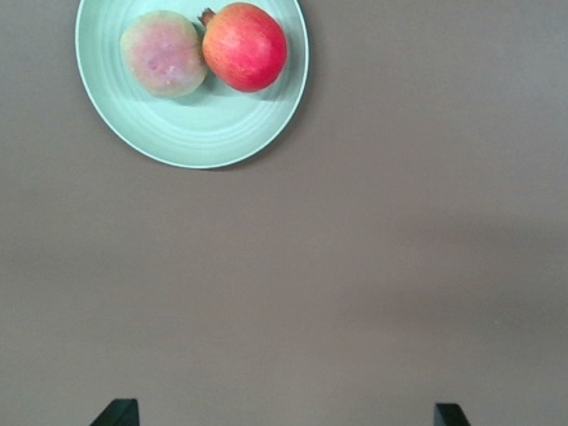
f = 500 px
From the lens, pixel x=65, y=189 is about 57.3 centimeters away.
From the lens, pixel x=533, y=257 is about 55.2 centimeters away.
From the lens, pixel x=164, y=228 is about 57.6 centimeters away.
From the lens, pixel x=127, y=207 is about 57.3 centimeters away.
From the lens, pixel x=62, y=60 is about 54.0 centimeters away.
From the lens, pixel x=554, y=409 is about 59.7 centimeters away.
